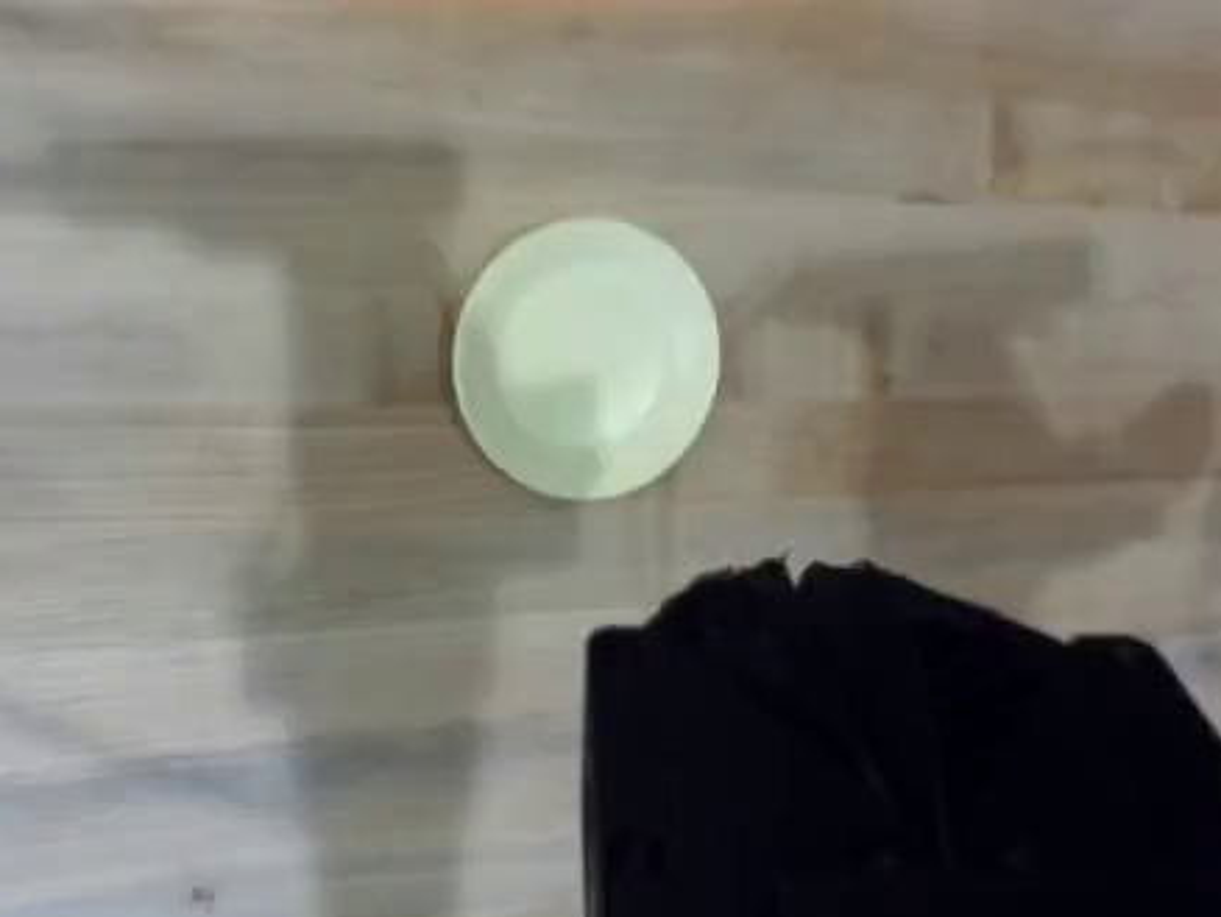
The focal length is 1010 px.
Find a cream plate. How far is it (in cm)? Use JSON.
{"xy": [586, 335], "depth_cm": 41.7}
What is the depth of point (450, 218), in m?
0.394
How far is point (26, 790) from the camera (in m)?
0.384
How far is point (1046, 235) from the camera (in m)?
0.482
